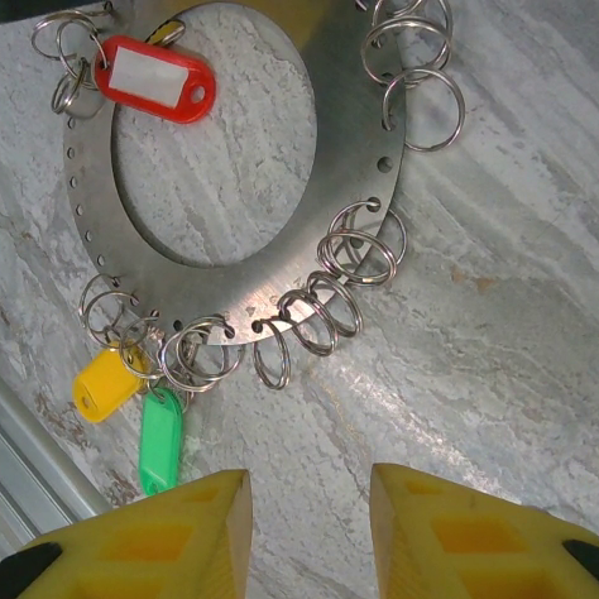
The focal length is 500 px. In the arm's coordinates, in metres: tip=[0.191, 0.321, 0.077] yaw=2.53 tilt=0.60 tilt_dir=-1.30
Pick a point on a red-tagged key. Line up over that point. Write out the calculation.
Red-tagged key: pixel (157, 81)
Where the gripper would land: (406, 407)
Error right in the image ≈ -0.086 m
Error up in the image ≈ 0.108 m
Image right, in the arm's axes = (cos(yaw), sin(yaw)) = (cos(2.53), sin(2.53)) = (-0.819, 0.574)
Image up, in the arm's axes = (-sin(yaw), cos(yaw)) = (-0.574, -0.819)
Move = error right * image right + error up * image up = -0.086 * (-0.819, 0.574) + 0.108 * (-0.574, -0.819) = (0.008, -0.138) m
Goal = tip + move = (0.191, 0.321) + (0.008, -0.138) = (0.199, 0.183) m
Distance to move = sqrt(0.008^2 + (-0.138)^2) = 0.138 m
Lined up before moving (within 0.02 m)? 0.138 >= 0.02, so no
